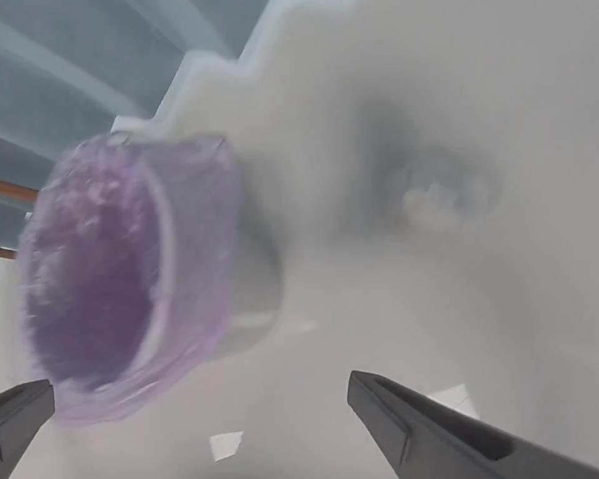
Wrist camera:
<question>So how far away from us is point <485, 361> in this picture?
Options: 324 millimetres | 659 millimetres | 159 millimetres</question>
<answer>324 millimetres</answer>
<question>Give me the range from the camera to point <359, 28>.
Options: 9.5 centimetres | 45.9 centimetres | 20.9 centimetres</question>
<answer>45.9 centimetres</answer>
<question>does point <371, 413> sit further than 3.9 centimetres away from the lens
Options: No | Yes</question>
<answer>Yes</answer>
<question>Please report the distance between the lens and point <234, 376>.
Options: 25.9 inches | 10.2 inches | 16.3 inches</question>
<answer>16.3 inches</answer>
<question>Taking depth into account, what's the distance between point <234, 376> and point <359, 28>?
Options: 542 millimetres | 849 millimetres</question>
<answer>542 millimetres</answer>
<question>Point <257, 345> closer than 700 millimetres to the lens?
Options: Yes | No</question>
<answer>Yes</answer>
